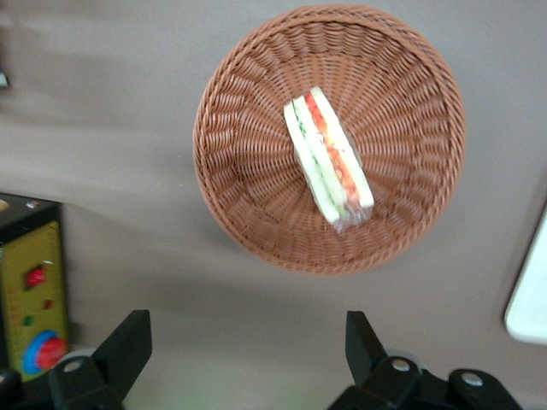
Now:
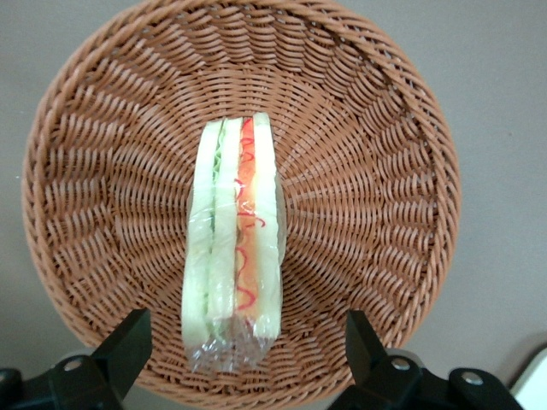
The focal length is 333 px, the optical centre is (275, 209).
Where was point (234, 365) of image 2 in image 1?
[356, 224]
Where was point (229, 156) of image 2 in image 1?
[307, 121]
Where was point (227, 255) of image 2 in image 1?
[331, 174]
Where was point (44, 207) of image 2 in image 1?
[214, 191]
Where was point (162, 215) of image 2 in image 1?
[275, 173]
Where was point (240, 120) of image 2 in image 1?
[302, 96]
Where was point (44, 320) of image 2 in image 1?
[227, 263]
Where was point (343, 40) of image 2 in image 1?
[349, 23]
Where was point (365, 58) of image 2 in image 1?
[367, 27]
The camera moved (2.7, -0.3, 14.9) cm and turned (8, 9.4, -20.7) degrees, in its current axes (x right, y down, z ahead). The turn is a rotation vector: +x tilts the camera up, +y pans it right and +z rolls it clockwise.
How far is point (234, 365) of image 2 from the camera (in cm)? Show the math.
Match in image 1: (356, 224)
Lens distortion: small
Without the rotation = (356, 224) rotated by (-8, -9.4, 20.7) degrees = (283, 287)
Shift in y = 287 - 365 = -78 px
Pixels from centre = 287 - 209 = 78 px
Depth = (focal length · move down - pixels from centre · move ahead) / shift = (333 · (-0.3) - 78 · 14.9) / (-78) = (-99.9 - 1162.2) / (-78) = -1262.1 / (-78) = 16.2 cm
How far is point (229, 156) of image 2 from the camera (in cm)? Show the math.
Match in image 1: (307, 121)
Lens distortion: small
Without the rotation = (307, 121) rotated by (-8, -9.4, 20.7) degrees = (273, 176)
Shift in x = 273 - 229 = 44 px
Pixels from centre = 273 - 275 = -2 px
Depth = (focal length · move right - pixels from centre · move ahead) / shift = (333 · 2.7 - (-2) · 14.9) / 44 = (899.1 - (-29.8)) / 44 = 928.9 / 44 = 21.1 cm
